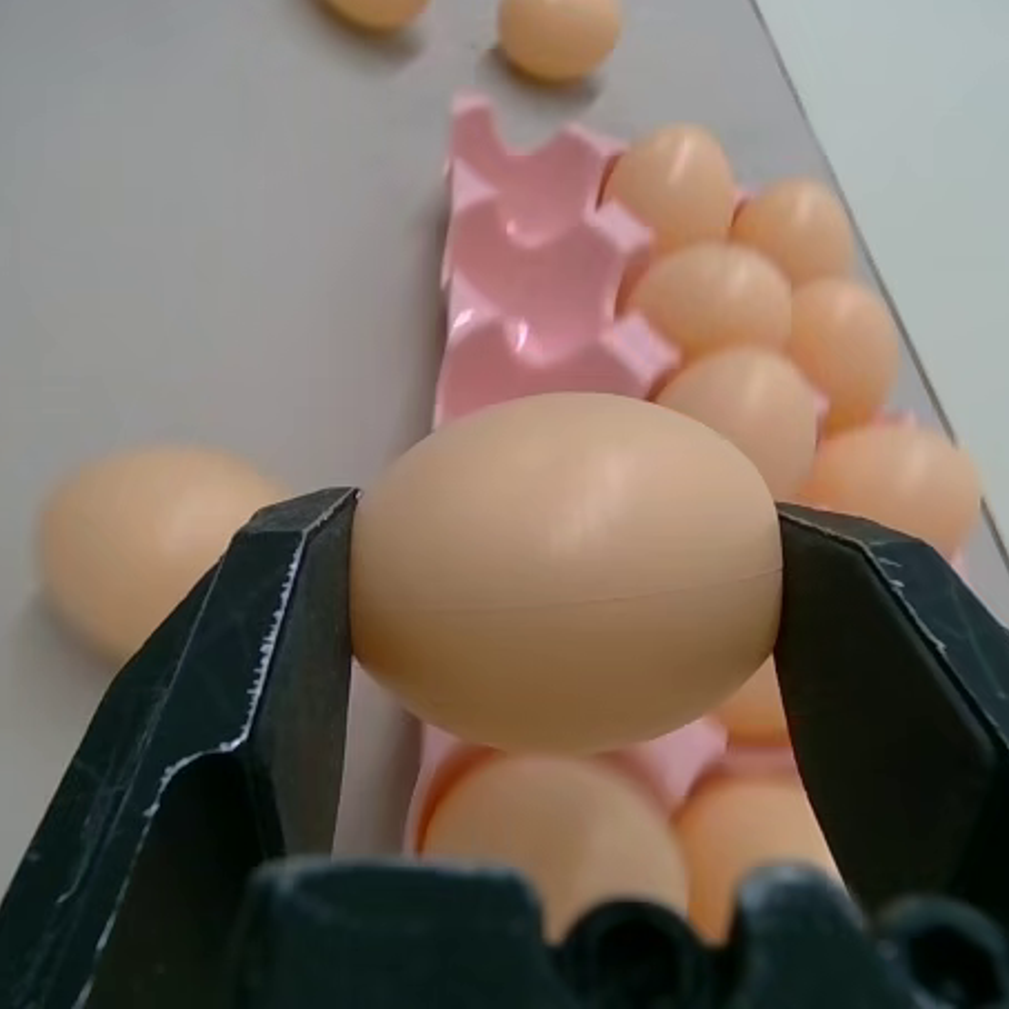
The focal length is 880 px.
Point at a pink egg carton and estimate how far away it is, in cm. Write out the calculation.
Location: (538, 254)
Edge pixels: (442, 260), (638, 270)
Apparent size = √((638 − 442)² + (270 − 260)²) = 196 px
Real size ≈ 5.4 cm
Depth = focal length × real size / apparent size = 880 × 5.4 / 196 = 24.2 cm
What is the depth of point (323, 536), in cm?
8.6
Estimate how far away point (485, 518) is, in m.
0.088
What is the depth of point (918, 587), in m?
0.073
